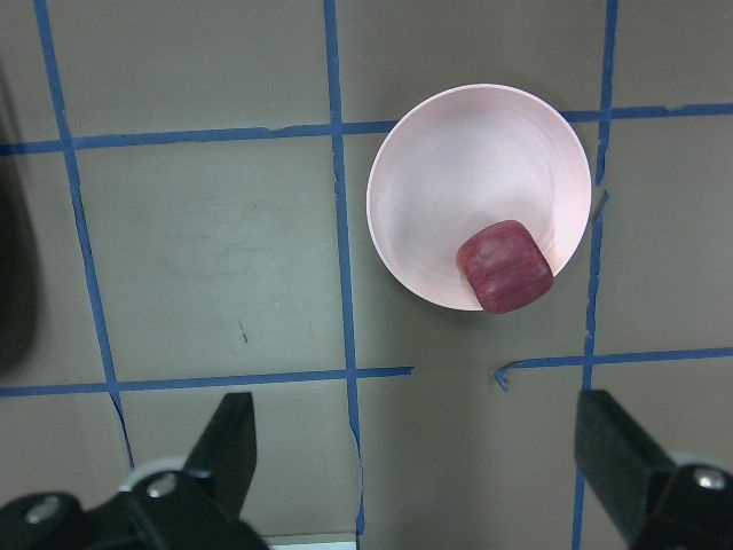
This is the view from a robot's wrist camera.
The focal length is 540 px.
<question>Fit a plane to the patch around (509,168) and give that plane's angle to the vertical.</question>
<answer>about 88 degrees</answer>
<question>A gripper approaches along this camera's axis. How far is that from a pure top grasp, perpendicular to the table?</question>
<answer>about 16 degrees</answer>
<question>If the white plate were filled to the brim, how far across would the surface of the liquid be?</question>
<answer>about 184 millimetres</answer>
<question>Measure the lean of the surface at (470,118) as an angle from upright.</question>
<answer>about 65 degrees</answer>
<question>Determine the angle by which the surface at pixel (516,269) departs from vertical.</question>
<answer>about 77 degrees</answer>
